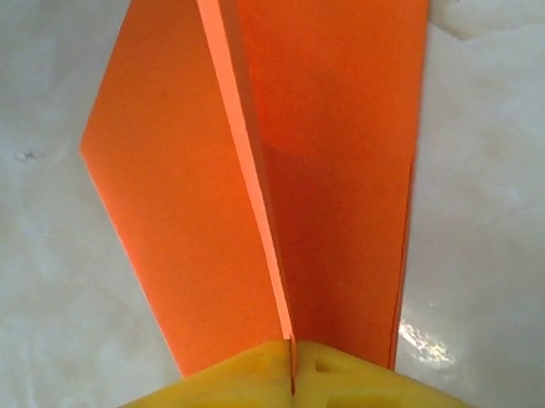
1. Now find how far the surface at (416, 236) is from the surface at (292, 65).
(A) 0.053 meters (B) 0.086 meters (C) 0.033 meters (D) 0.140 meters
(A) 0.053 meters
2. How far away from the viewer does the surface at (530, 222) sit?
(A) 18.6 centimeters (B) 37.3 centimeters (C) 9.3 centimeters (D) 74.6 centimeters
(C) 9.3 centimeters
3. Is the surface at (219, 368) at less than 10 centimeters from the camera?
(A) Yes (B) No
(A) Yes
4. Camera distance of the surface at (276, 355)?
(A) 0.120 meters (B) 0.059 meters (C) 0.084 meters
(C) 0.084 meters
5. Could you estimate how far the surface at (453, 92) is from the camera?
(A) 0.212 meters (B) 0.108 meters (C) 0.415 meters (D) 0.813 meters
(B) 0.108 meters
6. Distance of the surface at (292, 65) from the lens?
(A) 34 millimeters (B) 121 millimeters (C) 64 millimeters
(B) 121 millimeters
